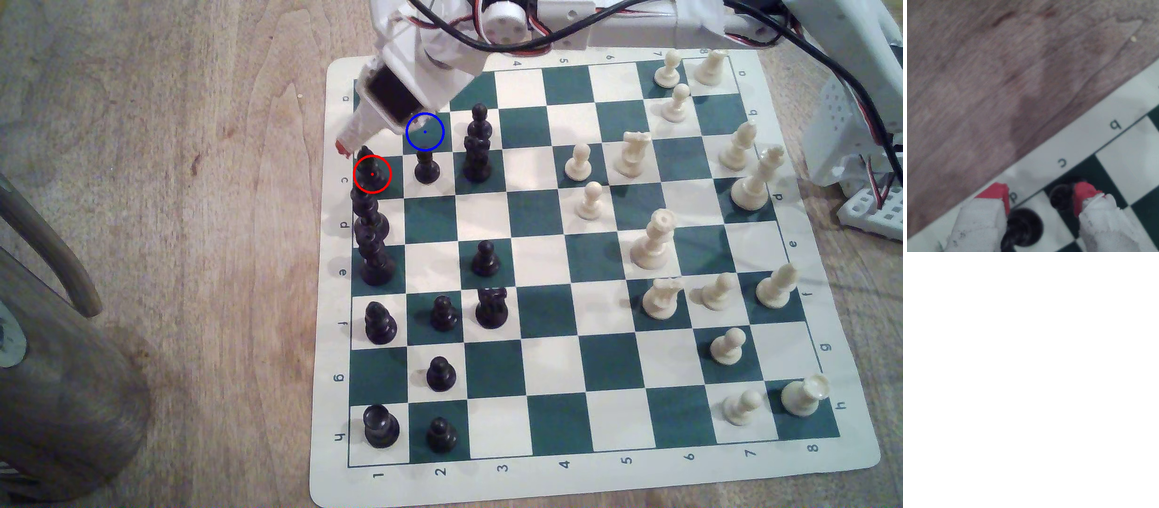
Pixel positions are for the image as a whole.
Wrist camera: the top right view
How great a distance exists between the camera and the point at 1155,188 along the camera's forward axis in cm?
15.0

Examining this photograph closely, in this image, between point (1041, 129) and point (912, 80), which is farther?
point (912, 80)

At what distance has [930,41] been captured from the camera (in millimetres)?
229

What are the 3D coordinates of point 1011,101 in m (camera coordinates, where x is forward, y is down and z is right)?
(0.190, -0.016, -0.014)

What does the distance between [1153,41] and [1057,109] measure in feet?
0.251

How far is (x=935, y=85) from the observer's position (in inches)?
8.55

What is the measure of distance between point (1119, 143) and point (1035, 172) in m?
0.054

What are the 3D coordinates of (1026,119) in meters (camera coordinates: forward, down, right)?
(0.185, -0.004, -0.004)

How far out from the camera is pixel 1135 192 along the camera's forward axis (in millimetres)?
153

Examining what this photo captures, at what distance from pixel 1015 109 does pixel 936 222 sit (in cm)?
10.6

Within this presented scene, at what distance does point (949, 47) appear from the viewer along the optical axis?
21.9 centimetres

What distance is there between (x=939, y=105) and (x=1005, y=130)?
0.062 m

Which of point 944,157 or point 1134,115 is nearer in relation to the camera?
point 1134,115

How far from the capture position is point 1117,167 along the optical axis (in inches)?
6.29

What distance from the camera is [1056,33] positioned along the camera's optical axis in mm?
187

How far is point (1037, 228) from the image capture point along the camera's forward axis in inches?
6.47

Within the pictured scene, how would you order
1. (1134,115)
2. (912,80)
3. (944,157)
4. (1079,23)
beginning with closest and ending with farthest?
(1134,115) → (1079,23) → (944,157) → (912,80)
